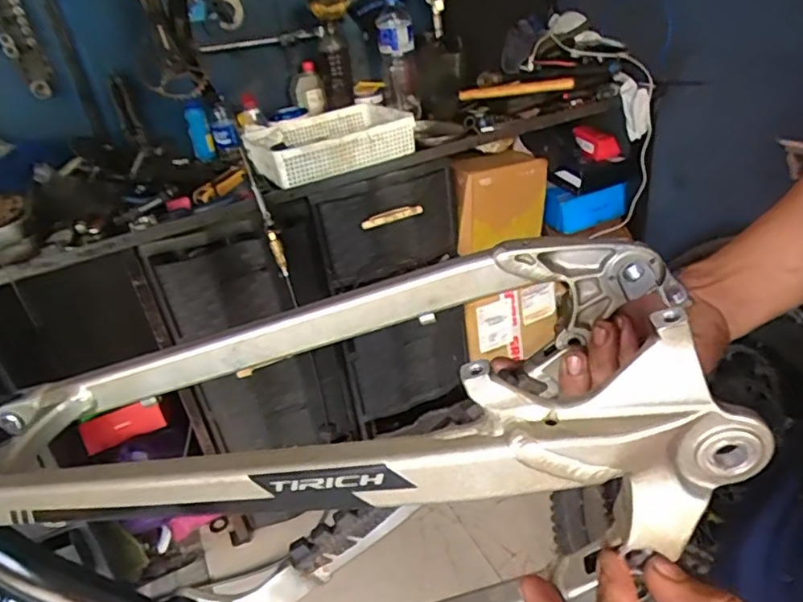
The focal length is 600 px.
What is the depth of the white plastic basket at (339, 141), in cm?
133.4
